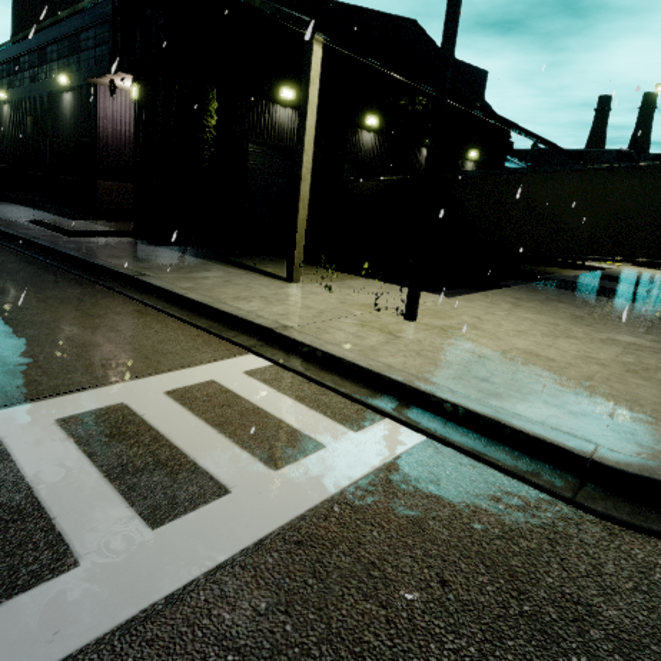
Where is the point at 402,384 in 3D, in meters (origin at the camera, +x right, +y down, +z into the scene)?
(0.84, 0.59, 5.33)

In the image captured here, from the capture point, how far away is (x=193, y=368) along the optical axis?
5827mm

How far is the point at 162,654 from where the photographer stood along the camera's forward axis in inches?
94.7

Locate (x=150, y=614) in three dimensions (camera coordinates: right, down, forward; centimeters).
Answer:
(-95, 149, 260)

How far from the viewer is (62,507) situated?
329 cm

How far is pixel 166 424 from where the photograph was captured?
448cm

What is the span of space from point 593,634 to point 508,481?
4.72 ft

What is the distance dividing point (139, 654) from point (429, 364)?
175 inches

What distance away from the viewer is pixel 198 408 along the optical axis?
15.9ft

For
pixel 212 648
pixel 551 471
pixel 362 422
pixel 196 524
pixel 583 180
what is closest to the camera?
pixel 212 648

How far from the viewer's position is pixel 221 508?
3.44 m

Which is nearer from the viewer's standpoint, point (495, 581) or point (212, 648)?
point (212, 648)

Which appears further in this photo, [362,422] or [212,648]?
[362,422]

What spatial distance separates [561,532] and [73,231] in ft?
48.6

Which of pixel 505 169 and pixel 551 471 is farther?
pixel 505 169

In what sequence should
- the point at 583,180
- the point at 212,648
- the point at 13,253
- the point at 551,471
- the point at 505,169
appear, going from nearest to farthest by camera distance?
the point at 212,648
the point at 551,471
the point at 13,253
the point at 583,180
the point at 505,169

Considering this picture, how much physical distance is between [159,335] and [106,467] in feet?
11.0

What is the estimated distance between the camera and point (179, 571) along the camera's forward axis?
2.88m

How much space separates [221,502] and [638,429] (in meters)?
4.17

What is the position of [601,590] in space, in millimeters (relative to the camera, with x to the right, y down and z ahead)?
(1730, 1635, 3059)

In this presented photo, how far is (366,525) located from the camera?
341 centimetres

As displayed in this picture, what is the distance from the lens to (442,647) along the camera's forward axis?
2582mm

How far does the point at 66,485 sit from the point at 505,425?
3799mm
